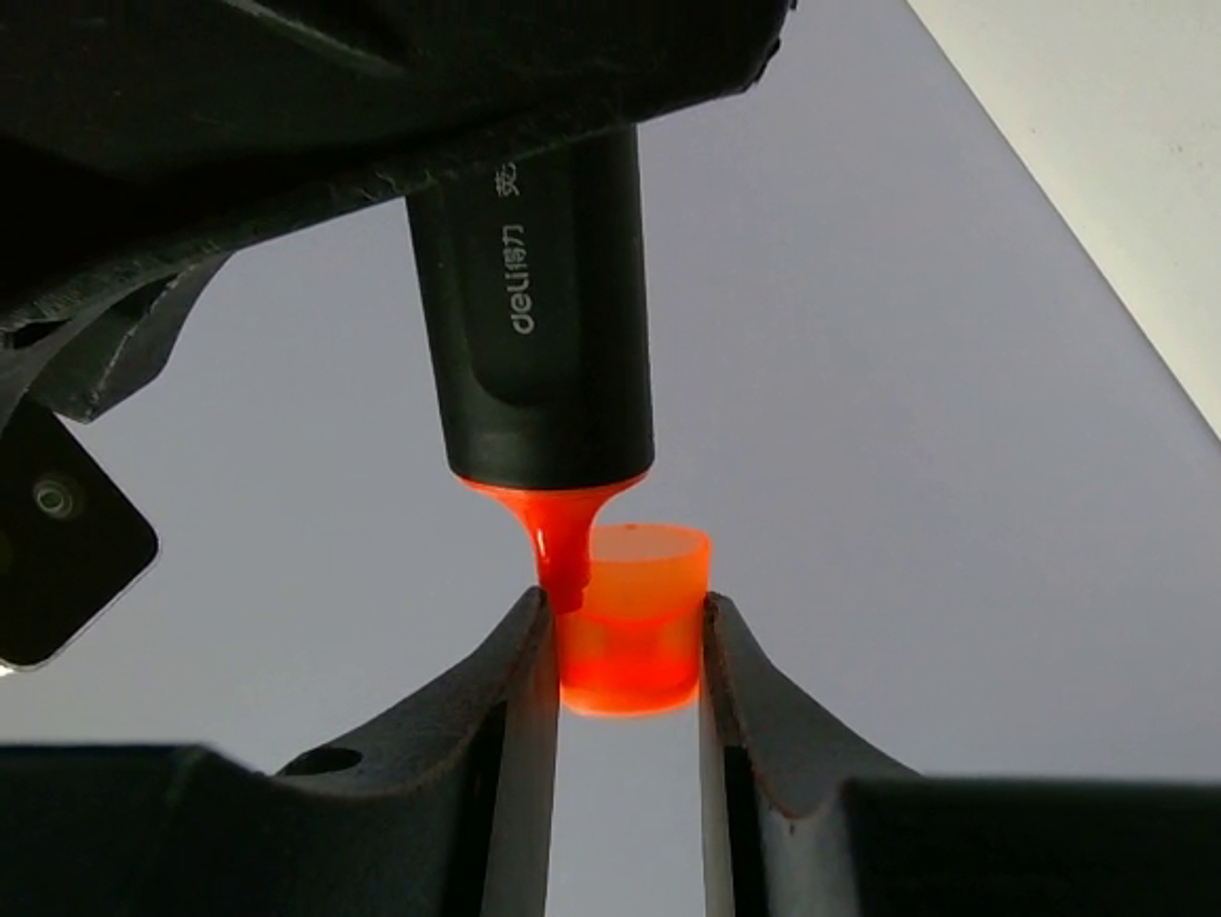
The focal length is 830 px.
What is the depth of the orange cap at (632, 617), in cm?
14.4
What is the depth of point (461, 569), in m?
0.617
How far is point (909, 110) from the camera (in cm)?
60.1
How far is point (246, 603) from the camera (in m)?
0.633
